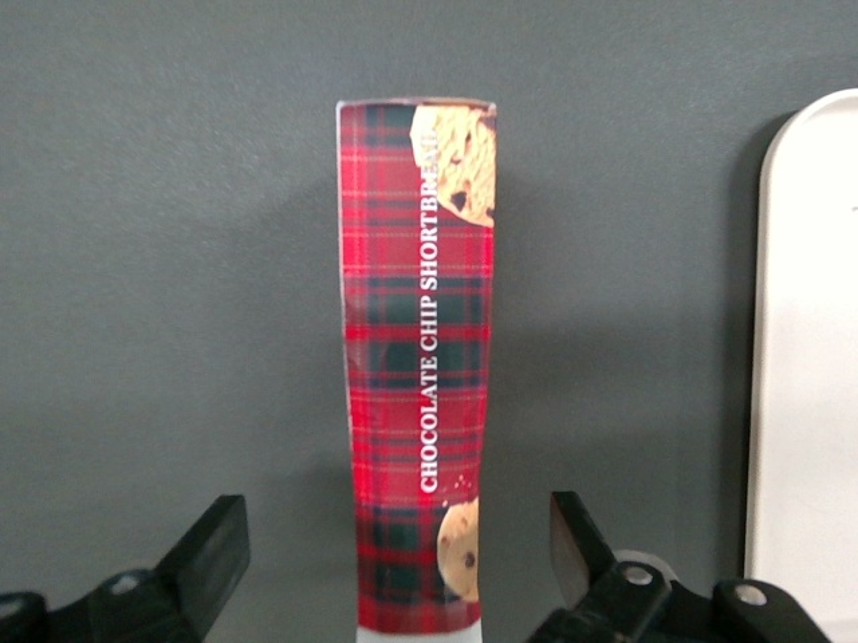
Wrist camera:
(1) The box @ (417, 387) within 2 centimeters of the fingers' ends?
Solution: nope
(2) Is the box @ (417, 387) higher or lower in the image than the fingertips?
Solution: higher
